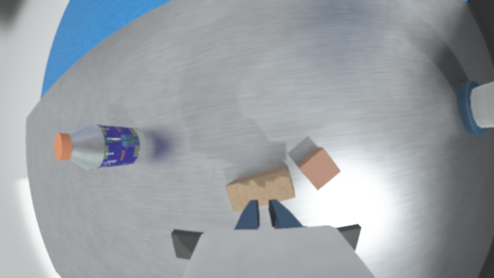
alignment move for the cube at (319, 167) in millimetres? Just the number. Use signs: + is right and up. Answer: [56, 24]
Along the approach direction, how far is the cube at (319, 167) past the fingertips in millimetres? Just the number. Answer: 26
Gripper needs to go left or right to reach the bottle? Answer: left
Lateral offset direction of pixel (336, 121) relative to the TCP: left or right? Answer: right
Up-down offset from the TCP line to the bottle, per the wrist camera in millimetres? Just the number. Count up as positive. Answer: 43
